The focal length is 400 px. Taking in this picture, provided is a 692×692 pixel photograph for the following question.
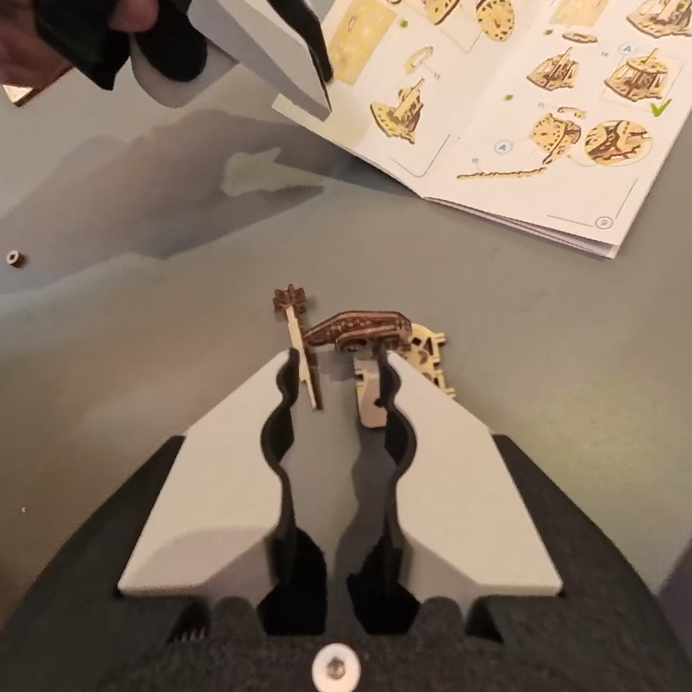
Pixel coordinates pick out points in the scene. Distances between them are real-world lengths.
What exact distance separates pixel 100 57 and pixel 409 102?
5.18 inches

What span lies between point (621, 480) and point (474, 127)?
0.581 ft

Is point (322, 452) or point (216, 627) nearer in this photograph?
point (216, 627)

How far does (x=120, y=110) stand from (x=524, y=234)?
276 mm

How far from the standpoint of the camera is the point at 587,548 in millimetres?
65

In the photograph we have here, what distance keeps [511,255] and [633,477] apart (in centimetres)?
10.3

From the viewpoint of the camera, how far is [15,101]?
317 millimetres

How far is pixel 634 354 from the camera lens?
0.16 meters

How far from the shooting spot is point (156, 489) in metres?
0.08

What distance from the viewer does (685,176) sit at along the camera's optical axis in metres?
0.18

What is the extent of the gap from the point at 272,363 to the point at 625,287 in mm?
148

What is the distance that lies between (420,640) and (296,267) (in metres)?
0.18

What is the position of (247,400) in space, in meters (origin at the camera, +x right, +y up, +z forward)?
(-0.026, -0.016, 0.104)

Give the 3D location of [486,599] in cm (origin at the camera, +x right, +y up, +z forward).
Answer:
(2.2, -4.0, 5.7)

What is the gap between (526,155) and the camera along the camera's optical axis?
202mm

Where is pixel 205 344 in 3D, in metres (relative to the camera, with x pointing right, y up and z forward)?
(-0.072, -0.001, 0.203)

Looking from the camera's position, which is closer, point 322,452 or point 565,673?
point 565,673

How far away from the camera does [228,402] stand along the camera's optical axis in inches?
4.09

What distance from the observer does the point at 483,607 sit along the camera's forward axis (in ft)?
0.19

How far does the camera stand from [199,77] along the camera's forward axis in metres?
0.18
